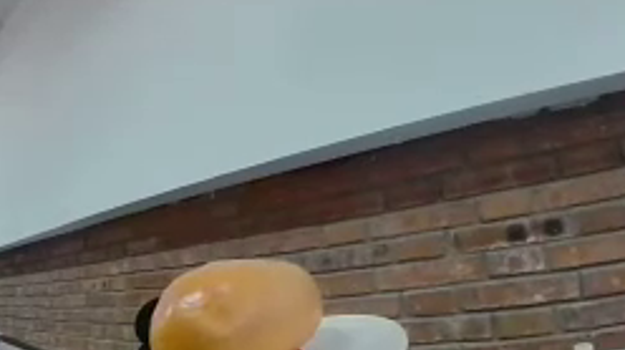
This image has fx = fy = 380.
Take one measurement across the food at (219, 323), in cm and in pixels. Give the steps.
True size ≈ 8.5 cm
Edges: (152, 323), (318, 323)
Size in the image = 318 − 152 = 166 px
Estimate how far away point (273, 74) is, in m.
0.849
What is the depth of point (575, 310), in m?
0.653
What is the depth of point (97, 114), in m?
1.189
